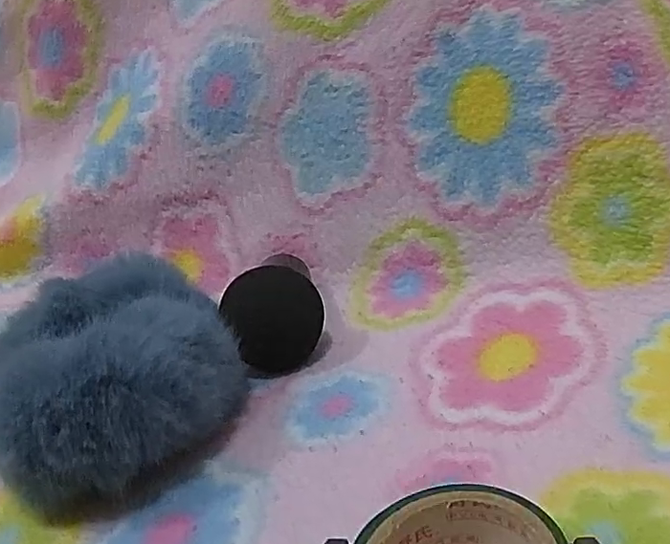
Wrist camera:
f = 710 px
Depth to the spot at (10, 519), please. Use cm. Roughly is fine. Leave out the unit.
21
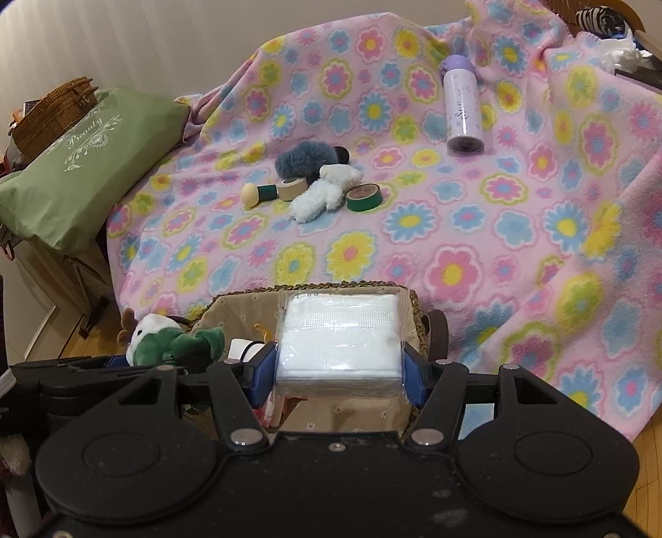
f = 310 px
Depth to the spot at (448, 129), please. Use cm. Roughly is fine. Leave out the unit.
44
